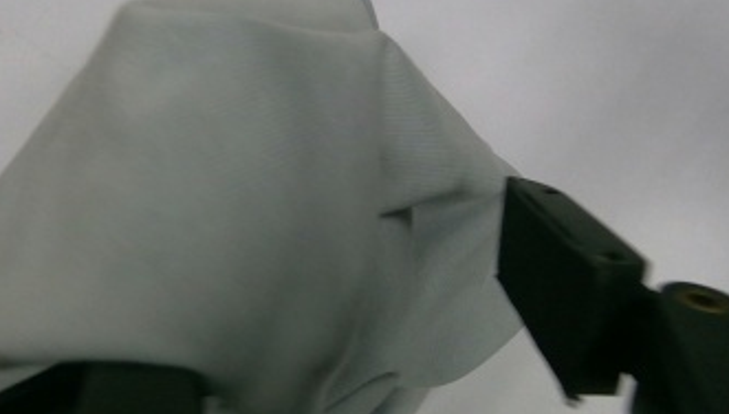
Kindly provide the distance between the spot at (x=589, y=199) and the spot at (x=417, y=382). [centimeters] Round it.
approximately 13 centimeters

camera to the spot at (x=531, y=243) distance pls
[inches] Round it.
approximately 3 inches

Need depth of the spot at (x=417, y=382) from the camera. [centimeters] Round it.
approximately 23 centimeters

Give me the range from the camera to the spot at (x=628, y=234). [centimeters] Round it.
approximately 26 centimeters

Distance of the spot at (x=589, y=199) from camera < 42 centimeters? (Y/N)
Y

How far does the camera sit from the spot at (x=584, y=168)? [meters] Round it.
approximately 0.27 meters

